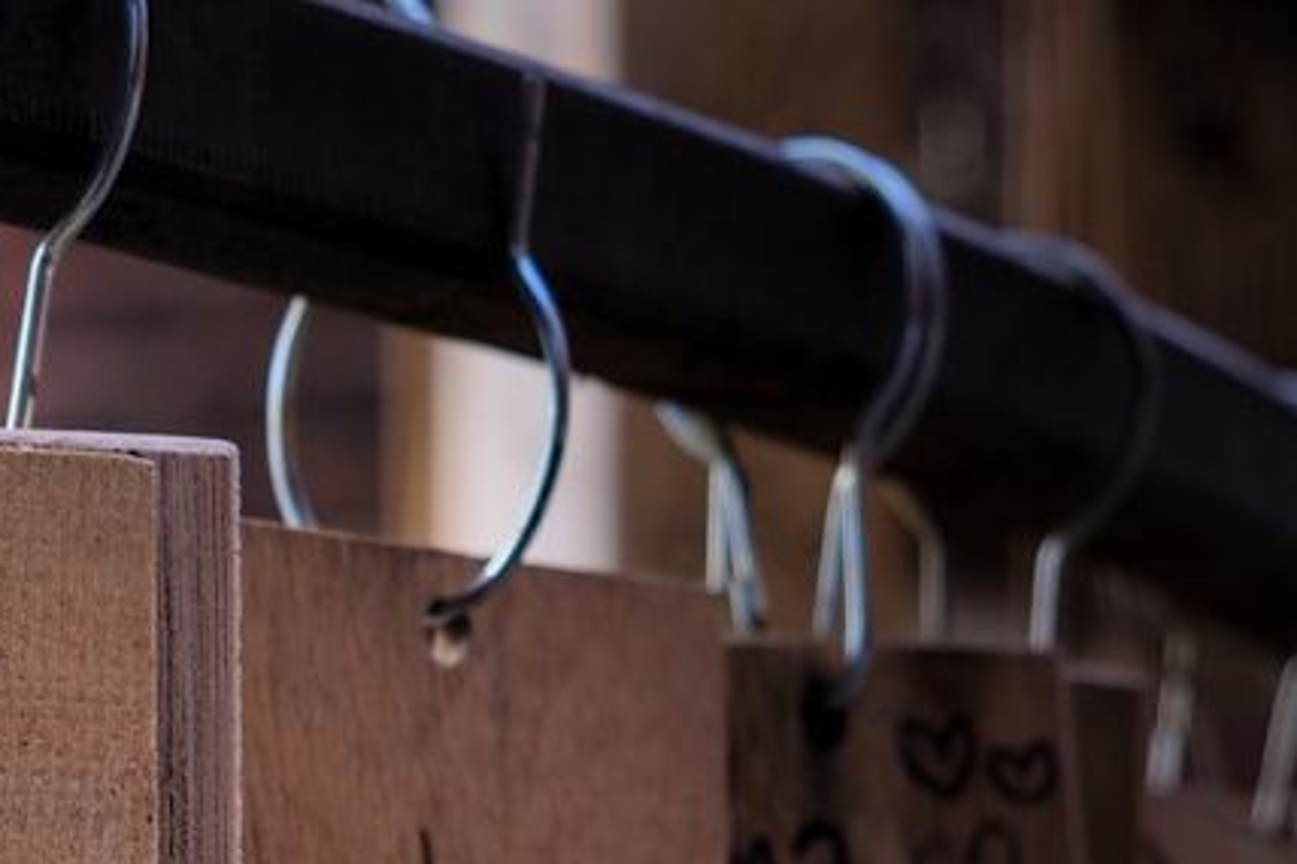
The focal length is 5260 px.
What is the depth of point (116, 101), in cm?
52.5
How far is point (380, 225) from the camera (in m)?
0.556
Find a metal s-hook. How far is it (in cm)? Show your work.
Location: (883, 407)
Edge pixels: (846, 704), (895, 171)
Size in the image = sqrt((895 - 846)^2 + (704 - 171)^2) = 535 px
Actual size ≈ 6.2 cm
Depth = focal length * actual size / size in the image = 5260 * 6.2 / 535 = 61.0 cm
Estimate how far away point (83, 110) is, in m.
0.524
